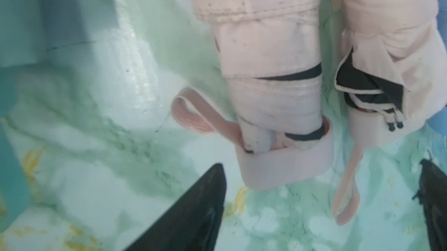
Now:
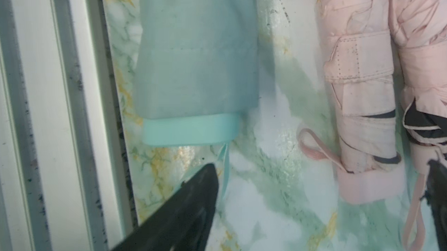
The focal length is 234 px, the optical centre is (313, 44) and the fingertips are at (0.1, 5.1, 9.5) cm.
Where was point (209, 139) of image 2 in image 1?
out of view
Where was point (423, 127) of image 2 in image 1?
[362, 90]
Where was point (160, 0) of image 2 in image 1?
out of view
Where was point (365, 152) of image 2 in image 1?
[267, 127]
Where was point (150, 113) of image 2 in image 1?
out of view
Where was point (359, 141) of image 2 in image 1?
[256, 114]
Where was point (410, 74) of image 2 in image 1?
[349, 9]
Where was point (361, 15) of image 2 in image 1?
out of view
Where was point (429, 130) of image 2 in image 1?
[370, 95]
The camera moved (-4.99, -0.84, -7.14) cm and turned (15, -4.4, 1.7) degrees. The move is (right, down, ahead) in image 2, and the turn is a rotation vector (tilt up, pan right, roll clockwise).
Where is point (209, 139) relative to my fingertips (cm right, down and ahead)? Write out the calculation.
Match in image 1: out of view, so can't triangulate
Depth ≈ 13.3 cm
Right of the camera ≈ -6.0 cm
Down from the camera ≈ 5.1 cm
Offset = (right, down, depth) − fingertips = (-6.0, 5.1, 13.3) − (0.1, 5.1, 9.5) = (-6.1, 0.0, 3.8) cm
Would the fingertips close on that exact spot? no
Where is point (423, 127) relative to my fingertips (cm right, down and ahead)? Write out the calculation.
Match in image 1: (362, 90)
Lens distortion: small
Corrected for the turn = (362, 90) rotated by (-15, 4.4, -1.7) degrees = (389, 159)
Parallax in x = 389 − 423 = -34 px
Pixels from centre = 389 − 313 = 76 px
Depth = (focal length × move right − pixels from centre × move ahead) / parallax = (234 × (-4.99) − 76 × (-7.14)) / (-34) = (-1167.66 − (-542.64)) / (-34) = -625.02 / (-34) = 18.4 cm
Right of the camera ≈ 8.6 cm
Down from the camera ≈ 6.1 cm
Offset = (right, down, depth) − fingertips = (8.6, 6.1, 18.4) − (0.1, 5.1, 9.5) = (8.5, 1.0, 8.9) cm
Would the fingertips close on that exact spot? no
